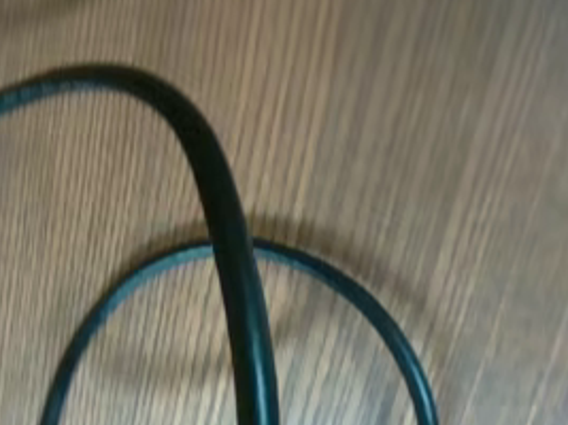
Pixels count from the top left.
Q: Work out how far the surface at (403, 24) is from the surface at (479, 79).
A: Around 24 mm
Q: From the camera, how far is the surface at (403, 24)?
A: Around 183 mm
Q: Distance of the surface at (98, 324) from the lens?
A: Around 207 mm
Q: Estimate depth: the surface at (64, 228).
A: Around 209 mm
